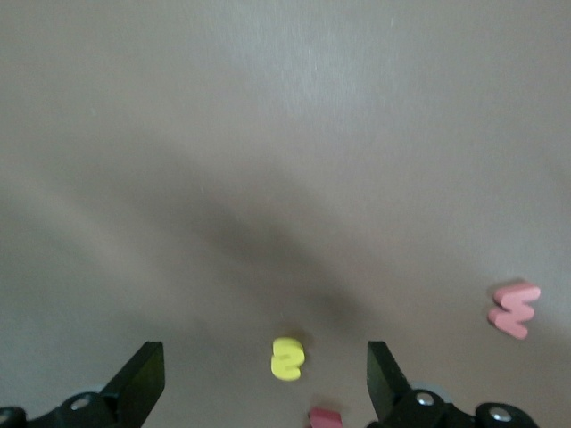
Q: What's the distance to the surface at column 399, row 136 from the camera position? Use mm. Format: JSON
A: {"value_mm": 193}
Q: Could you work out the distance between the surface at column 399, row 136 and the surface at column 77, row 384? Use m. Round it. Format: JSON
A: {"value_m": 0.25}
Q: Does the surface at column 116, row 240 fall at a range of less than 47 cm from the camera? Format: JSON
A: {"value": true}
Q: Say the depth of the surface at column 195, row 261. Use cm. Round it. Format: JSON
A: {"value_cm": 21}
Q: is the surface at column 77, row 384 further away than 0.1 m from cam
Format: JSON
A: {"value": true}
